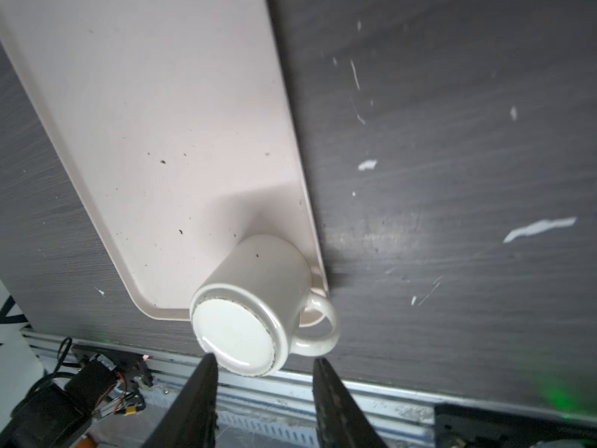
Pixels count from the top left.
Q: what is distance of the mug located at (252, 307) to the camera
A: 16.3 cm
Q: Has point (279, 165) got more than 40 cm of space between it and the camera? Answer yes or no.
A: no
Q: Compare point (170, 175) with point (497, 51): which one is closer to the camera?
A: point (497, 51)
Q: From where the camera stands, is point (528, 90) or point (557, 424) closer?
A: point (528, 90)
